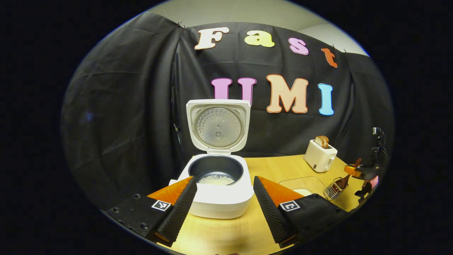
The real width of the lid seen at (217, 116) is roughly 8.6 inches.
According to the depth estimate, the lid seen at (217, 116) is 15.4 inches from the camera.
